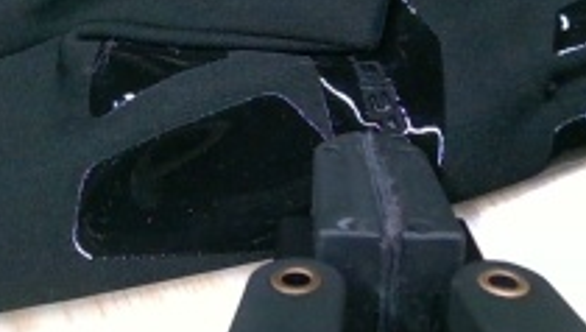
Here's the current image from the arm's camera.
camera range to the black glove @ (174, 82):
12.4 centimetres
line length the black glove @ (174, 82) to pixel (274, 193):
3.1 centimetres
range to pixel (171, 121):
11.7 centimetres
